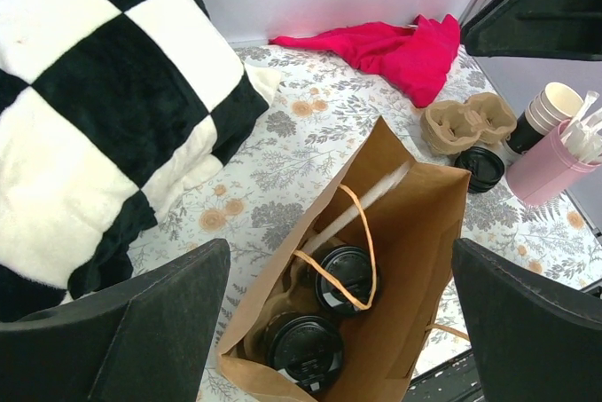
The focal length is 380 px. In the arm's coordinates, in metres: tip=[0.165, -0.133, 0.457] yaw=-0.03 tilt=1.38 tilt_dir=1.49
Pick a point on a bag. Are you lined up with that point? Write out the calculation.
Bag: pixel (416, 216)
Going straight down, the gripper lands at: (270, 343)
Error right in the image ≈ 0.151 m
Error up in the image ≈ 0.139 m
Image right, in the arm's axes = (cos(yaw), sin(yaw)) = (cos(-0.03), sin(-0.03)) = (1.000, -0.030)
Image up, in the arm's axes = (-sin(yaw), cos(yaw)) = (0.030, 1.000)
Move = error right × image right + error up × image up = 0.151 × (1.000, -0.030) + 0.139 × (0.030, 1.000) = (0.155, 0.134) m
New position = tip + move = (0.165, -0.133) + (0.155, 0.134) = (0.320, 0.001) m
Length of the move = √(0.155² + 0.134²) = 0.205 m
Lined up (within 0.02 m)? 0.205 ≥ 0.02, so no
